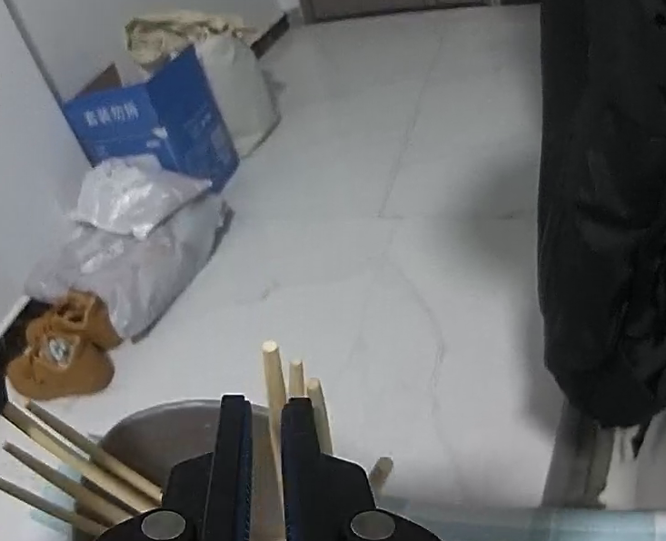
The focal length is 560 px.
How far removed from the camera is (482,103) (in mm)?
1479

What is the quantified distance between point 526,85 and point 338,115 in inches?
22.27

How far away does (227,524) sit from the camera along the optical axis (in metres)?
0.080

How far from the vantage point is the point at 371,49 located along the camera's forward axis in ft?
6.446

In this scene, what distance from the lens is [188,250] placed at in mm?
1166

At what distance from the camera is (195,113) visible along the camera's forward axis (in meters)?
1.310

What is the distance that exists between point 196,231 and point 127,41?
25.13 inches

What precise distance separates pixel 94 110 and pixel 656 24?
1.268 m

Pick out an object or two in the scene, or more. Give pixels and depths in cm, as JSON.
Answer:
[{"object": "steel cup", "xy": [159, 438], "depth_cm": 17.6}]

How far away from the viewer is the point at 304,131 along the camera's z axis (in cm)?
159.6

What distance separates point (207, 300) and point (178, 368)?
18.0 centimetres

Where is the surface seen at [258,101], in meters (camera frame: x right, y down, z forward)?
(-0.206, -0.484, 1.542)

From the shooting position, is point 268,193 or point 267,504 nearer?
point 267,504

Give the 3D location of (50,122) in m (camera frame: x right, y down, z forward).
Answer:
(-0.683, -0.368, 1.212)

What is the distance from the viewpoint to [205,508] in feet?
0.274

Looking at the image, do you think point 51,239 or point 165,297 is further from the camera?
point 51,239

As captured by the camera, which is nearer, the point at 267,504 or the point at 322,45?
the point at 267,504

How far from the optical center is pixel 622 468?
2.121 ft
